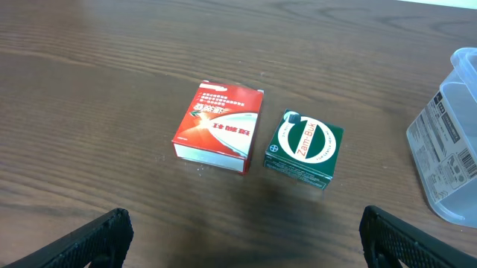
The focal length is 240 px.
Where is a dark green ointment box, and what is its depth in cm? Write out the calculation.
Position in the image: (303, 146)
Endpoints: (273, 135), (336, 160)
Size in the image = √((336 − 273)² + (160 − 135)²) = 68 px
Real size ≈ 6.1 cm
Distance from the camera = focal length × real size ÷ size in the image = 240 × 6.1 ÷ 68 = 21.5 cm
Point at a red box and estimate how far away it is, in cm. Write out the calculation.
Position in the image: (212, 142)
Endpoints: (184, 116), (253, 132)
Size in the image = √((253 − 184)² + (132 − 116)²) = 71 px
Real size ≈ 6.9 cm
Distance from the camera = focal length × real size ÷ size in the image = 240 × 6.9 ÷ 71 = 23.3 cm
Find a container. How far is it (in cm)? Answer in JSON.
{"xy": [441, 133], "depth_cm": 20.4}
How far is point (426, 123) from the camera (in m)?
0.225
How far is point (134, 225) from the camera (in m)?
0.202
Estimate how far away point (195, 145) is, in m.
0.219
